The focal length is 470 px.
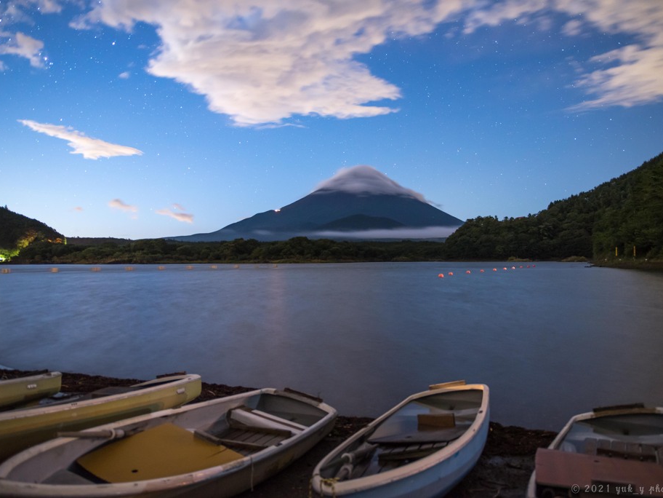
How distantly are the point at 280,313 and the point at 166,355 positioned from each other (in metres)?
12.3

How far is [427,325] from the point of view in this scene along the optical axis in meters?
21.5

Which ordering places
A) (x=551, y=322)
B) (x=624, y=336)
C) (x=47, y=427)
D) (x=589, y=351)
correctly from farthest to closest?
(x=551, y=322), (x=624, y=336), (x=589, y=351), (x=47, y=427)

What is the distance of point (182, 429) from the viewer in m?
5.28

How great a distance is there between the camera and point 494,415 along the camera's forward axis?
26.8ft

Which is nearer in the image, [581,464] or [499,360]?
[581,464]

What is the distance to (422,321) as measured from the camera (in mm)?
23081

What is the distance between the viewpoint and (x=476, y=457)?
5247 millimetres

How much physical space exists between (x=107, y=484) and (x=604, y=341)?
17.6 m

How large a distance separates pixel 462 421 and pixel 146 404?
13.9 ft

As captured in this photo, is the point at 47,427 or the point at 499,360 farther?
the point at 499,360

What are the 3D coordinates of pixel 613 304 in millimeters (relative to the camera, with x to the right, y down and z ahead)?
(17608, 3496, 28937)

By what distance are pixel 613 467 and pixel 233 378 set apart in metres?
9.13

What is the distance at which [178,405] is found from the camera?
6.98 meters

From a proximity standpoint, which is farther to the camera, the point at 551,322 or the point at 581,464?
the point at 551,322

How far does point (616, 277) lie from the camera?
54.6 meters

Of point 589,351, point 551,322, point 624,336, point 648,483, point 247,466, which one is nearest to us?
point 648,483

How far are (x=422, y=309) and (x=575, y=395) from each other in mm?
19294

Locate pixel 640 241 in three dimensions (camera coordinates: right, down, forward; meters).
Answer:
(45.92, -1.08, 68.82)

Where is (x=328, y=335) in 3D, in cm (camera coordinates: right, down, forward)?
(-12, 345, 1872)

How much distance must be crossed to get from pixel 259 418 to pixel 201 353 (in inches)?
383

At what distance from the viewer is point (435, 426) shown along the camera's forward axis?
224 inches

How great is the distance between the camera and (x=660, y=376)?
11.4m
